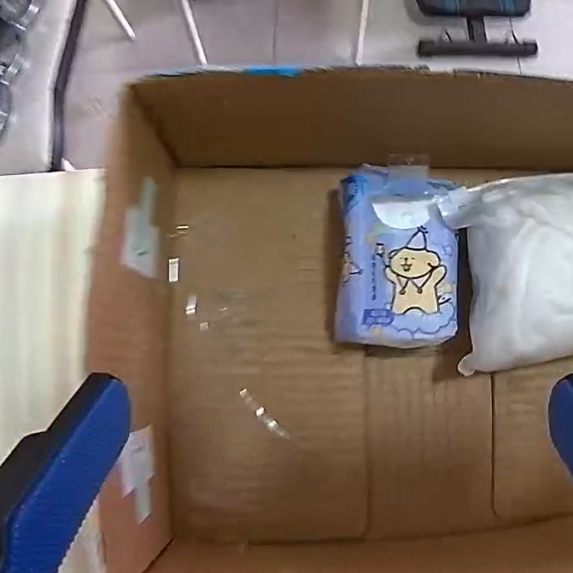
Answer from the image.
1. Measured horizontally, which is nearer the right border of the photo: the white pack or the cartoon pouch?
The white pack.
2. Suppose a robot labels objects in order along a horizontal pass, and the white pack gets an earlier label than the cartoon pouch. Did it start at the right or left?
Right.
